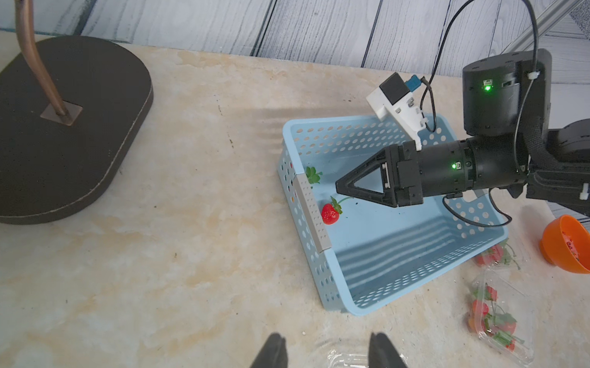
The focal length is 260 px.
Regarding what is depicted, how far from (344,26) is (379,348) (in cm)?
49.6

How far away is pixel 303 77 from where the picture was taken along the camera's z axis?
45.3cm

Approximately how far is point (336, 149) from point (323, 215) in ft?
0.31

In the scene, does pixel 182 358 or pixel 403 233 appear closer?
pixel 182 358

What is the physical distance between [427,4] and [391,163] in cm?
39.4

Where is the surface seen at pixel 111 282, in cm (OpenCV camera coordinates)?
(-16.5, 8.4, 25.0)

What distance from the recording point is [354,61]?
524 mm

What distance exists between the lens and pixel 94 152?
0.27 meters

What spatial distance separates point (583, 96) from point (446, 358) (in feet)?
2.13

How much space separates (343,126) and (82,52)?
0.31 metres

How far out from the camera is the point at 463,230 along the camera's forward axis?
1.279 ft

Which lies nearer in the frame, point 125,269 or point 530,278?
point 125,269

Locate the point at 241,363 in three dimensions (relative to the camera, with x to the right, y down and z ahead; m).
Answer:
(-0.051, 0.163, 0.254)

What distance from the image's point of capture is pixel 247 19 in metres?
0.40

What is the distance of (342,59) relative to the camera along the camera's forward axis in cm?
51.0

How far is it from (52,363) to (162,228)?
12.1 cm

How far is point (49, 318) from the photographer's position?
8.94 inches

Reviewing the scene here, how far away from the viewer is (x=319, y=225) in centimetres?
25.2

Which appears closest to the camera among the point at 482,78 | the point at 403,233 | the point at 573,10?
the point at 482,78

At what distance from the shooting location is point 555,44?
0.57 m

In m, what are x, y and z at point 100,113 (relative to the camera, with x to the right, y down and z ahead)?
(-0.200, -0.068, 0.291)

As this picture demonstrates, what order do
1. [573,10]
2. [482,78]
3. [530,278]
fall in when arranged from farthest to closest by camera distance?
[573,10]
[530,278]
[482,78]

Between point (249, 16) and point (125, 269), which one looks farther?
point (249, 16)
